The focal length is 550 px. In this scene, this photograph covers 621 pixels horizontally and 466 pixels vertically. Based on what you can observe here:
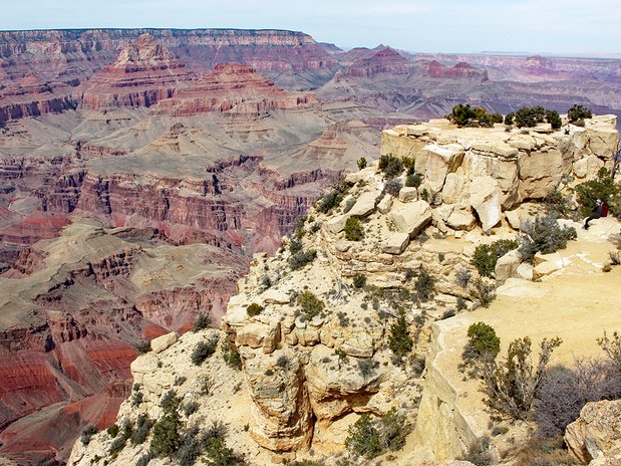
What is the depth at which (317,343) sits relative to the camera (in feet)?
81.5

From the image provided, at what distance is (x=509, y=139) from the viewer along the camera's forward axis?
101ft

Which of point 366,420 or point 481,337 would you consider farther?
point 366,420

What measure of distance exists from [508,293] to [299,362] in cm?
948

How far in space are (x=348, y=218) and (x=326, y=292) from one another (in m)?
4.55

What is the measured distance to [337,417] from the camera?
83.0 feet

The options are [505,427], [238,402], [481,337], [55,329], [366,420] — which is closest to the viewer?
[505,427]

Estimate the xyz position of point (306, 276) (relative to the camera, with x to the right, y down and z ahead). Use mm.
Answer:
(-208, 2249, 28360)

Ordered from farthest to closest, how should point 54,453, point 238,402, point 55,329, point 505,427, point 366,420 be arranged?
1. point 55,329
2. point 54,453
3. point 238,402
4. point 366,420
5. point 505,427

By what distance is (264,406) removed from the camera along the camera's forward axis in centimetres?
2372

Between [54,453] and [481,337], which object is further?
[54,453]

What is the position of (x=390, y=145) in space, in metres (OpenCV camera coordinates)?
(5.08, -5.56, 35.01)

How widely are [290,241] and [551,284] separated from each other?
15477mm

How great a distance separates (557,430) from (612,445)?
327 centimetres

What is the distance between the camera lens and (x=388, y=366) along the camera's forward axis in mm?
24508

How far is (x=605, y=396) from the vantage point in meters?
15.3

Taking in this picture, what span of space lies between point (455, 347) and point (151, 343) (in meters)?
22.2

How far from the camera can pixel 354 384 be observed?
2363 cm

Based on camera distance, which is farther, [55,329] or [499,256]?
[55,329]

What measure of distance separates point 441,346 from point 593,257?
34.0 ft

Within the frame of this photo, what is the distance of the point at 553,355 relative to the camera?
19.2 m

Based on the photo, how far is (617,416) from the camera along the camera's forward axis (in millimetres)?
12833

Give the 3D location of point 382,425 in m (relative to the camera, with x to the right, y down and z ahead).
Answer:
(3.07, 8.17, 23.48)
